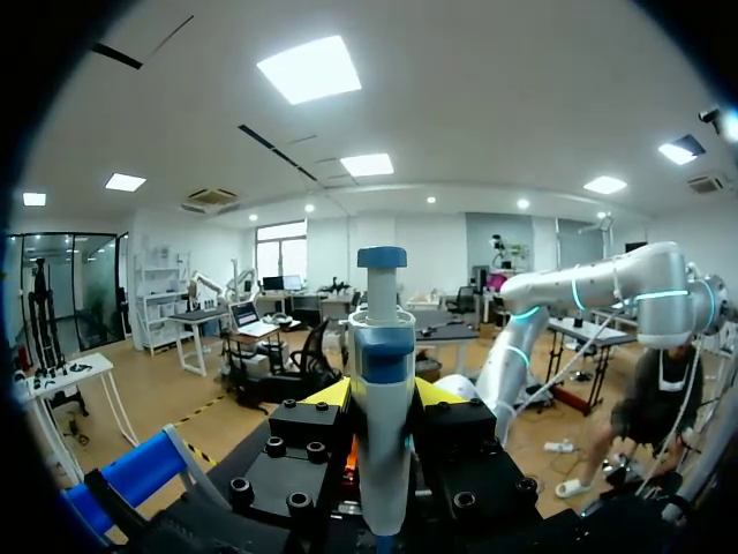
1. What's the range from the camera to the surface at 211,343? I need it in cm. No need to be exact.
That's 359 cm.
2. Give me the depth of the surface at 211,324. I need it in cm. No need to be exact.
Approximately 404 cm.
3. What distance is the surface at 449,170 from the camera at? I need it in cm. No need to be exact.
The surface at 449,170 sits about 306 cm away.
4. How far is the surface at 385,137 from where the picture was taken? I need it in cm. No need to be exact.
Estimated at 223 cm.
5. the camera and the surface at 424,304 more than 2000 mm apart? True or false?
True.
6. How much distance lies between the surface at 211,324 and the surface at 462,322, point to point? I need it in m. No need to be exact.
They're about 4.59 m apart.
